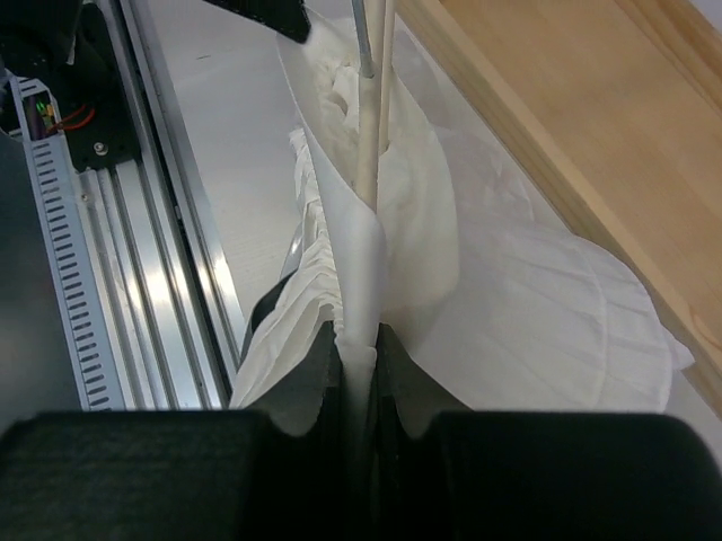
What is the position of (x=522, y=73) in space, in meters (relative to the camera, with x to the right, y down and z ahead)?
(0.177, -0.226, 0.492)

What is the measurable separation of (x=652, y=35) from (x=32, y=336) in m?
0.741

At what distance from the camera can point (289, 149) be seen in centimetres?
47.6

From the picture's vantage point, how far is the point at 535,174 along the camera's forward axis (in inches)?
17.95

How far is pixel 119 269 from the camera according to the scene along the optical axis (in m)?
0.448

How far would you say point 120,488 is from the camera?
0.030 meters

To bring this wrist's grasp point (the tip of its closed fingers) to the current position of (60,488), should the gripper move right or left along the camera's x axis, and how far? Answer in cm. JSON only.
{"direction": "left", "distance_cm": 1.9}

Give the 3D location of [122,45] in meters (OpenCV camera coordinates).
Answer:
(-0.280, -0.265, 0.504)

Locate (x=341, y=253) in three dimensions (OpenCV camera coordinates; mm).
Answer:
(-7, -7, 131)

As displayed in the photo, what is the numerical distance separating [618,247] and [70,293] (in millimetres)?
539

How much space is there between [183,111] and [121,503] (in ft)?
1.737

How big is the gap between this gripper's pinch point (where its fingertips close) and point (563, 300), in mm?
225

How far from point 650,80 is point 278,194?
43.4cm

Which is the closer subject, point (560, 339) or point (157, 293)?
point (560, 339)

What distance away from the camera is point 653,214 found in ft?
1.507

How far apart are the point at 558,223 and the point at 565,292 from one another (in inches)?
6.40

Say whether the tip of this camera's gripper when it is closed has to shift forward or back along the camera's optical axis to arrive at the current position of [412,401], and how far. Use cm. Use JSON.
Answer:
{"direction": "back", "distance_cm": 6.9}

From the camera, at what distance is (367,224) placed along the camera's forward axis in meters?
0.128

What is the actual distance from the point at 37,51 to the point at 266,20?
24.3cm

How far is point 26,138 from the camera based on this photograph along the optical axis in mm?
477

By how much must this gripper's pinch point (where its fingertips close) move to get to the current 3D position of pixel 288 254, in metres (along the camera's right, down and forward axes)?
(-0.076, -0.041, 0.296)

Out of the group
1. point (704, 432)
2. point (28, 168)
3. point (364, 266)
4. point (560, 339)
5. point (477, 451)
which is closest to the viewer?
point (477, 451)

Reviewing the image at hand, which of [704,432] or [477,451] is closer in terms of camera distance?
[477,451]

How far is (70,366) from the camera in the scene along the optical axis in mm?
429

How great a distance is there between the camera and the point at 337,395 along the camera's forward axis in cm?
9.1

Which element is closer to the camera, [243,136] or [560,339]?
[560,339]

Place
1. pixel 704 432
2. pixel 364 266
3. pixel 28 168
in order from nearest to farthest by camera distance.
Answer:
pixel 364 266 < pixel 704 432 < pixel 28 168
